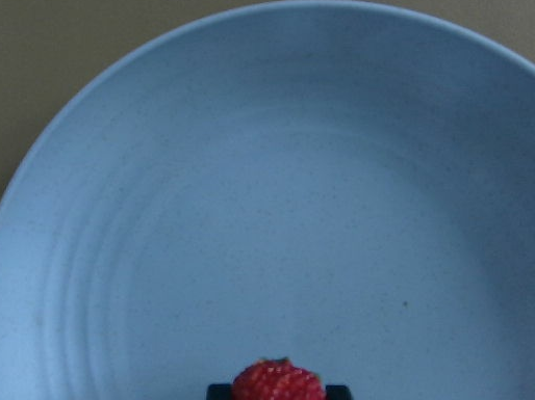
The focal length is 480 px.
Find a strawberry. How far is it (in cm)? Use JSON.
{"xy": [269, 379], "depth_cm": 12.2}
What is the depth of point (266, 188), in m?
0.176
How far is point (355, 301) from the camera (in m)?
0.169
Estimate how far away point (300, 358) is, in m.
0.171
